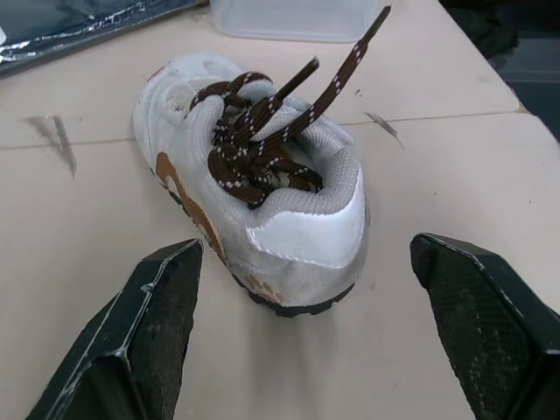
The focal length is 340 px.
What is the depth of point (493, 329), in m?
0.067
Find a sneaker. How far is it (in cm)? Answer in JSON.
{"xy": [261, 170], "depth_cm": 11.5}
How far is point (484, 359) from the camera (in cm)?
7.0
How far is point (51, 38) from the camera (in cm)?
23.9
